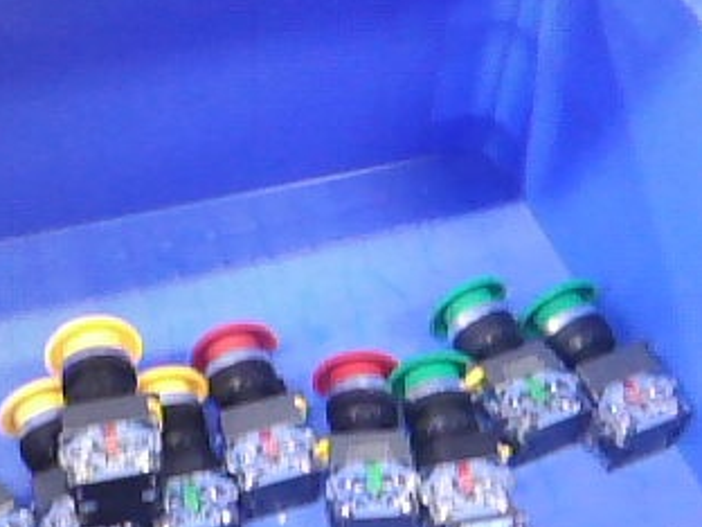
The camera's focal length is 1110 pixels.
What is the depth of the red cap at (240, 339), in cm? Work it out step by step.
Actual span ≈ 3.5 cm
Opposite edges: (192, 355), (271, 330)
Span in the image = √((271 − 192)² + (355 − 330)²) = 83 px
Distance from the camera = focal length × actual span ÷ span in the image = 1110 × 3.5 ÷ 83 = 46.8 cm
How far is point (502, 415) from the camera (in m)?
0.448
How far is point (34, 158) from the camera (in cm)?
48.9
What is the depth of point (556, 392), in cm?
45.1
